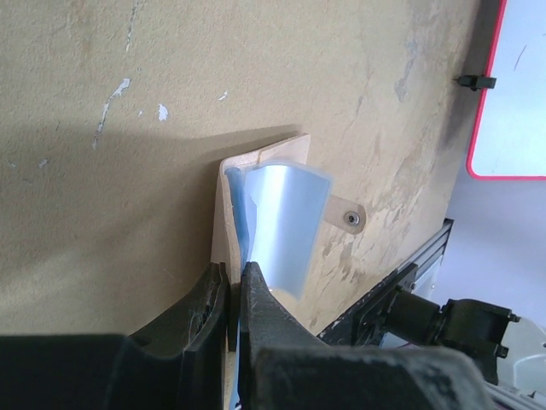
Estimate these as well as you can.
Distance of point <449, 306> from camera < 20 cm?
No
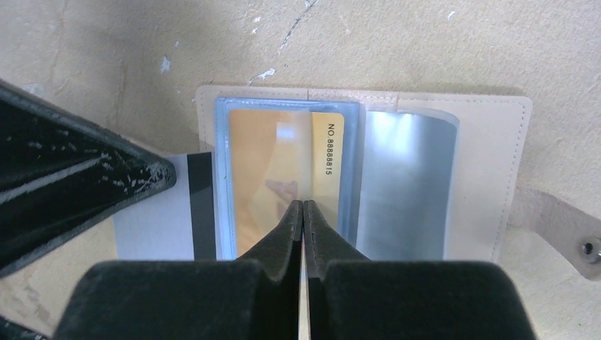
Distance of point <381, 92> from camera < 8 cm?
No
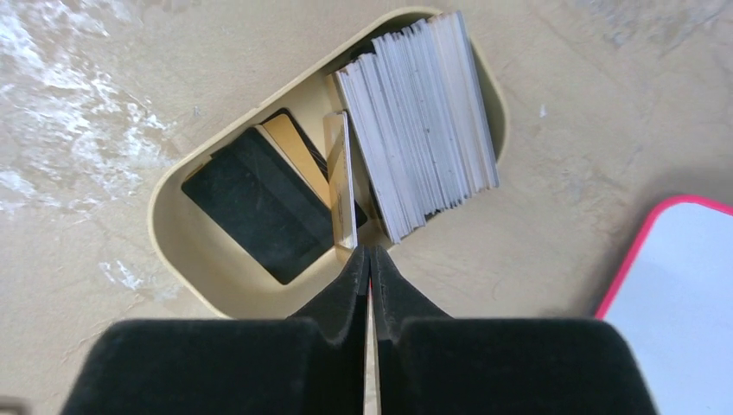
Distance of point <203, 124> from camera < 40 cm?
Yes
